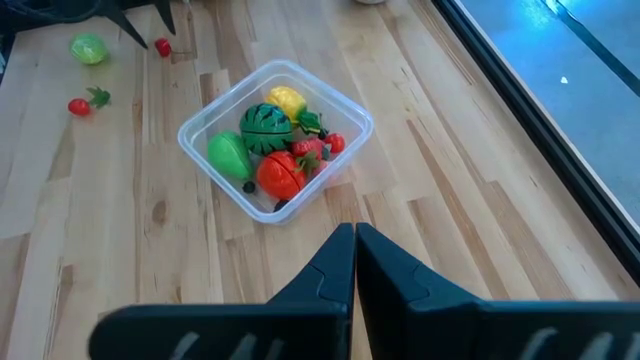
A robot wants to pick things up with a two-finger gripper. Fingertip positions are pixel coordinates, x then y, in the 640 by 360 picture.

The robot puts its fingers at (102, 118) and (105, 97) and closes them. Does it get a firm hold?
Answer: No

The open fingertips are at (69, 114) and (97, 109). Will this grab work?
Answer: Yes

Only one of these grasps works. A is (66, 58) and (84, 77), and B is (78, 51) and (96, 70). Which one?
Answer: B

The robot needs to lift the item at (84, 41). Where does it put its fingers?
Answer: [[68, 70], [120, 44]]

